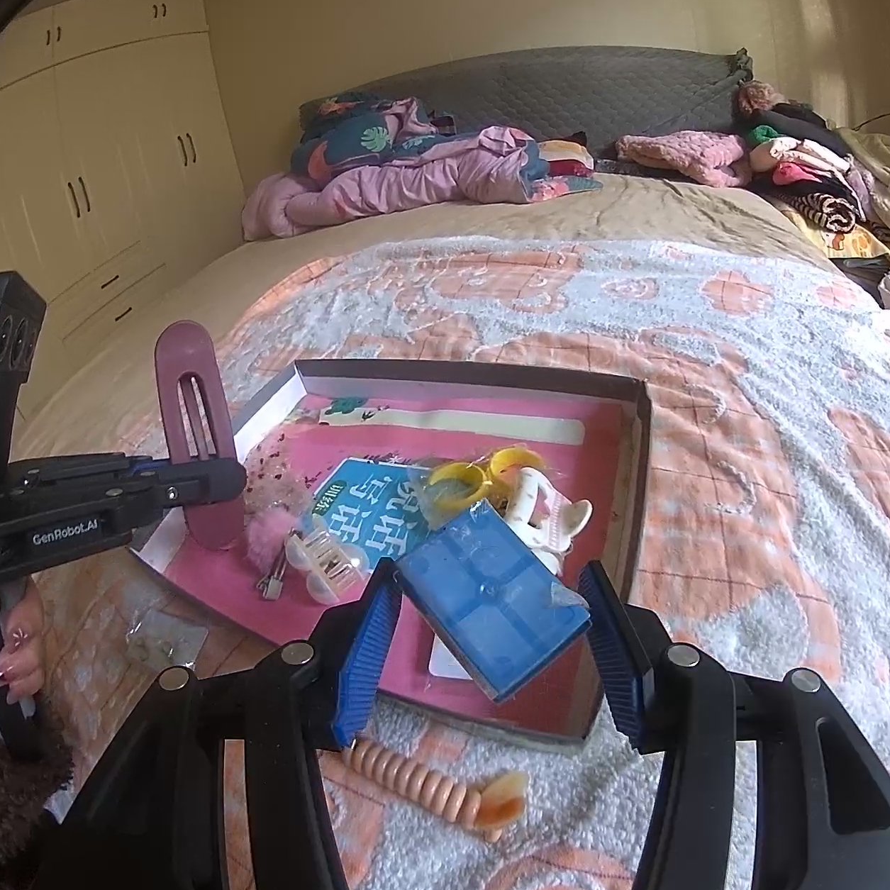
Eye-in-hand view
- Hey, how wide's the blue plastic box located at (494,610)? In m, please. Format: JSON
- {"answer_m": 0.029}
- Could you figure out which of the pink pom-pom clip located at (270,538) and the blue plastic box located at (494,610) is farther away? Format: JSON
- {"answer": "pink pom-pom clip"}
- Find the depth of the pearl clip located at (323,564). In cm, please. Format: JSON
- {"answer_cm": 20.3}
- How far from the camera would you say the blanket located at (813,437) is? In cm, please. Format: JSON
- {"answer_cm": 25.7}
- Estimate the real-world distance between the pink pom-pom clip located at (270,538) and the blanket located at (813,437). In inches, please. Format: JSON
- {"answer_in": 14.5}
